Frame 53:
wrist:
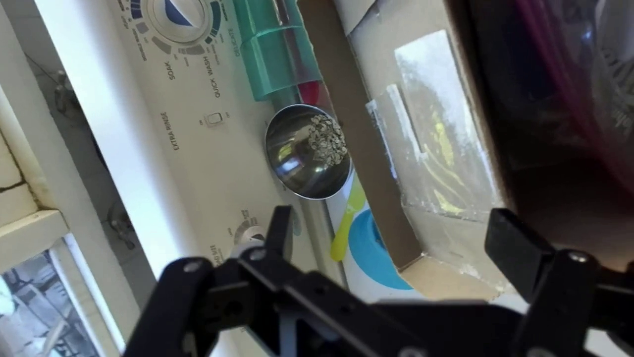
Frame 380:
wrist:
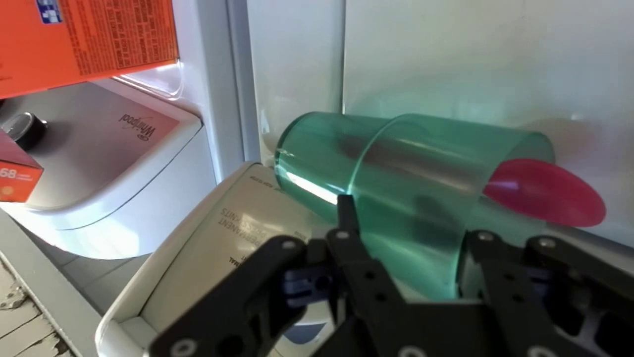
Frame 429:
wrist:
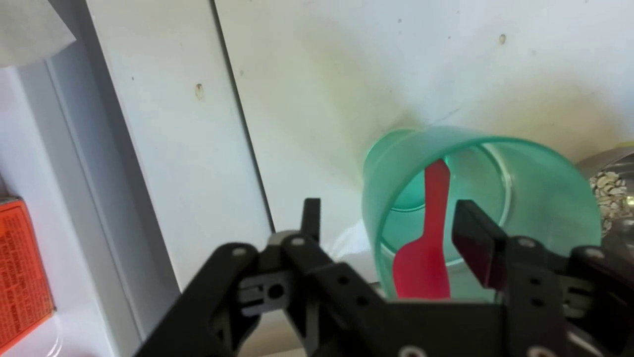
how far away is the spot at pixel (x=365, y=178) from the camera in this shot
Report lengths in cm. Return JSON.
{"estimate_cm": 27}
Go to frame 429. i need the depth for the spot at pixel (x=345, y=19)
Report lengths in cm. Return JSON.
{"estimate_cm": 25}
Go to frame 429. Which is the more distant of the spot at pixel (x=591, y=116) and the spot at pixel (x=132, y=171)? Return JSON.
{"estimate": "spot at pixel (x=132, y=171)"}
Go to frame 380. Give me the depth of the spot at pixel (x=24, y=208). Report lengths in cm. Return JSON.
{"estimate_cm": 35}
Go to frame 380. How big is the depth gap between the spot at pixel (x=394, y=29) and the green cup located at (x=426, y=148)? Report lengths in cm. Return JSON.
{"estimate_cm": 6}
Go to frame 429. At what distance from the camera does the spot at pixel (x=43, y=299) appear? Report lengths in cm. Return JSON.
{"estimate_cm": 29}
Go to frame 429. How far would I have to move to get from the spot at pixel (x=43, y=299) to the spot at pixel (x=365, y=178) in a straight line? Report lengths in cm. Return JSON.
{"estimate_cm": 27}
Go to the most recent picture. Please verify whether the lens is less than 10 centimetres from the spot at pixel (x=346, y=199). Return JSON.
{"estimate": false}
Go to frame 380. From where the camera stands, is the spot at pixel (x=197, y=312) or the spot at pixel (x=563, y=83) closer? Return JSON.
{"estimate": "spot at pixel (x=197, y=312)"}
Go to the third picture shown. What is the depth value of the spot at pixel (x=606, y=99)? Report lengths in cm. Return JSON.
{"estimate_cm": 26}
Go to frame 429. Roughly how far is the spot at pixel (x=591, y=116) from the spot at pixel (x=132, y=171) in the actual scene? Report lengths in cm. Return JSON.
{"estimate_cm": 38}
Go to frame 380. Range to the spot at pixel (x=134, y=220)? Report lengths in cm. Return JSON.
{"estimate_cm": 37}
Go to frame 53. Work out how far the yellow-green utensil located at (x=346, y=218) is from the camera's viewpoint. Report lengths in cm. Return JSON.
{"estimate_cm": 51}
